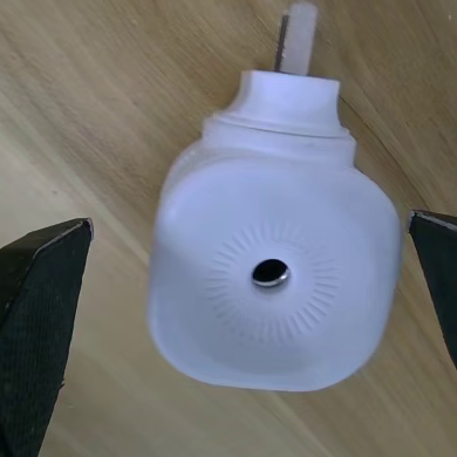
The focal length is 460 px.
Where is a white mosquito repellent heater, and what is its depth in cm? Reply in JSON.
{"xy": [272, 273], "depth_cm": 9.0}
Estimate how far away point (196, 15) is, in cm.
11.3
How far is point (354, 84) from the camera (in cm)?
11.7
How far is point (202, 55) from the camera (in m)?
0.116
